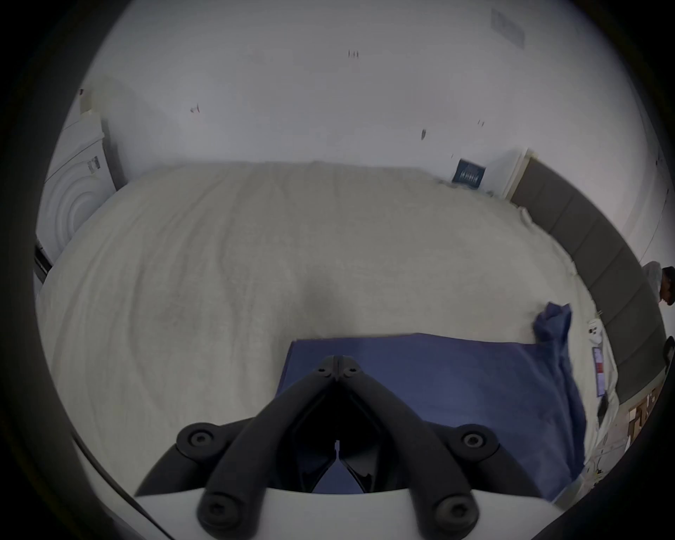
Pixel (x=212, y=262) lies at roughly 29.3 cm from the camera.
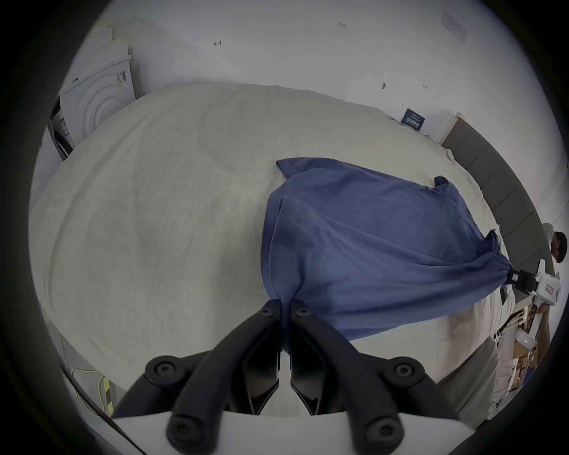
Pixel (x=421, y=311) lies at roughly 16.5 cm from the camera.
